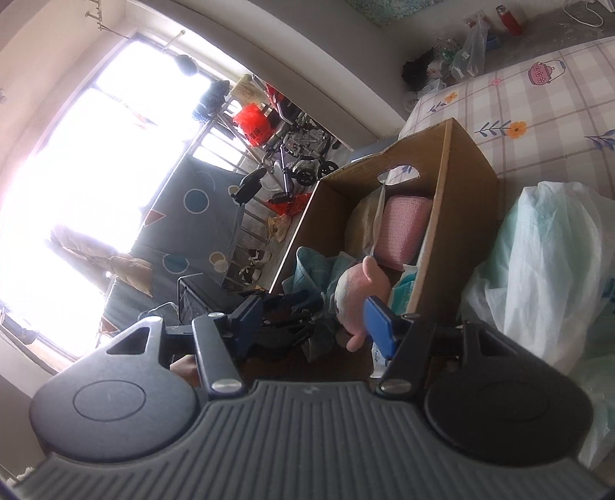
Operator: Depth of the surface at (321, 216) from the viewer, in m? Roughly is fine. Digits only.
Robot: 0.51
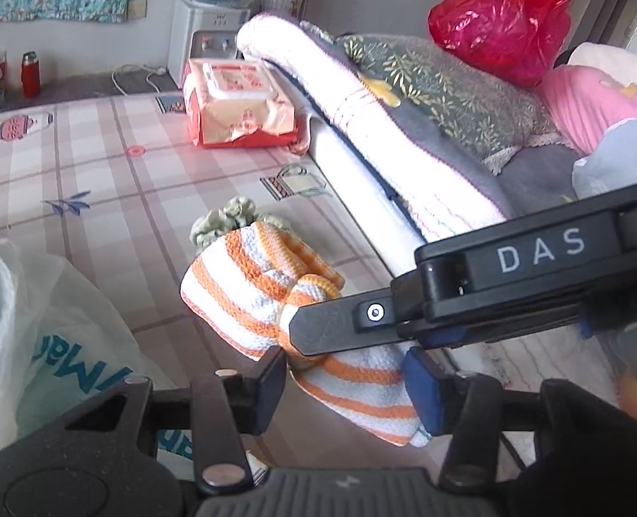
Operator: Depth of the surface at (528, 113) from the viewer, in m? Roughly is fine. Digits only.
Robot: 0.65
